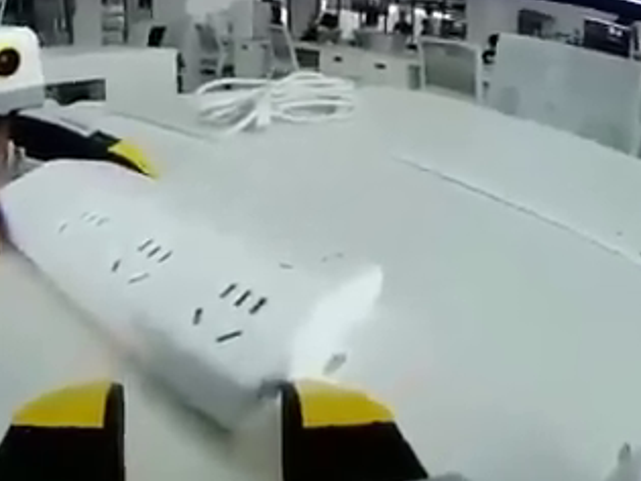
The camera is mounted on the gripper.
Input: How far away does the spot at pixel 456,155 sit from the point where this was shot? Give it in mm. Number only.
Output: 465
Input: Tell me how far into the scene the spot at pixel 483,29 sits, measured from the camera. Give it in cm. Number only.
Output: 432.8
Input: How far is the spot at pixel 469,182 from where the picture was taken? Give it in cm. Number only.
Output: 37.9
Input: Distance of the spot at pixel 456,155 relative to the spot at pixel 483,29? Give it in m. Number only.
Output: 4.832
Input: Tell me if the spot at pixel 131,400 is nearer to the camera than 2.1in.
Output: Nope.
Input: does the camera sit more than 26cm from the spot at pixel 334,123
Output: Yep.
